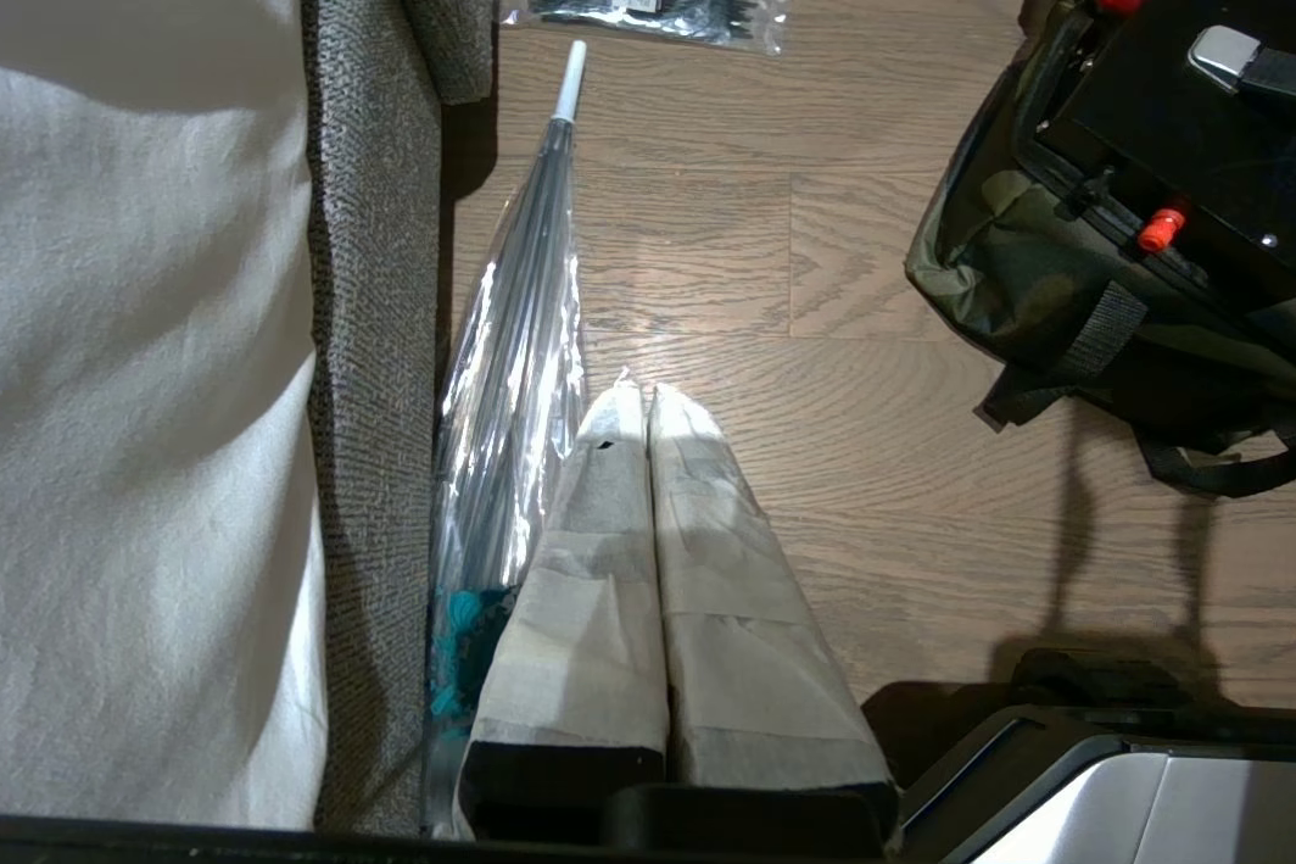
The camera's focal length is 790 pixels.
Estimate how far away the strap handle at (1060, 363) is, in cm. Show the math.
Physical span ~ 14.2 cm
Edge pixels: (990, 421), (1140, 299)
Apparent span = sqrt((1140 - 990)**2 + (421 - 299)**2) = 193 px
Distance from the camera = focal length * physical span / apparent span = 790 * 14.2 / 193 = 58.1 cm
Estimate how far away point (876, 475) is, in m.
0.613
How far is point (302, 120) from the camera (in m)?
0.282
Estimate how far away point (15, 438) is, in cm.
14.5
